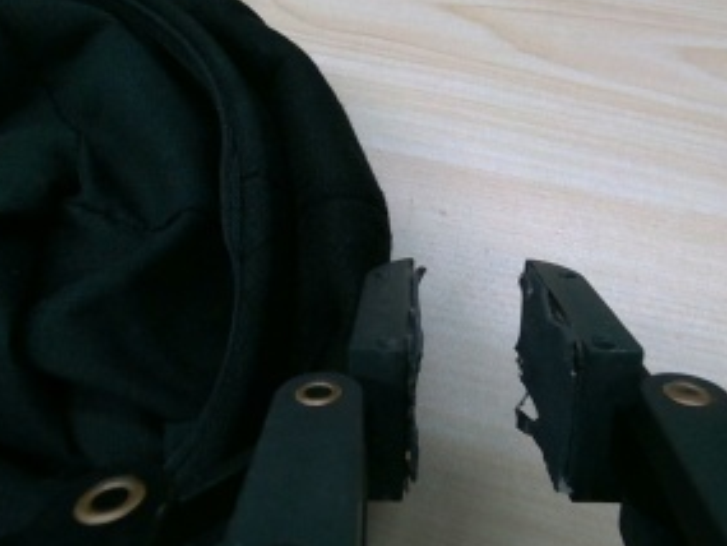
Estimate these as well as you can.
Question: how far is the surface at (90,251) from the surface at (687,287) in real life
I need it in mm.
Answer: The Euclidean distance from the surface at (687,287) to the surface at (90,251) measures 147 mm.

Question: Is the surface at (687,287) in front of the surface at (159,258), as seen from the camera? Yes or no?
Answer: no

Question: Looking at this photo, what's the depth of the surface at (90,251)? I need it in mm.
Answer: The distance from the camera to the surface at (90,251) is 117 mm.

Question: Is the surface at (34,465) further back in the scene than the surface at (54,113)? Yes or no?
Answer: no

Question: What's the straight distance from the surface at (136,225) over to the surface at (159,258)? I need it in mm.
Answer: The segment joining the surface at (136,225) and the surface at (159,258) has a length of 11 mm.

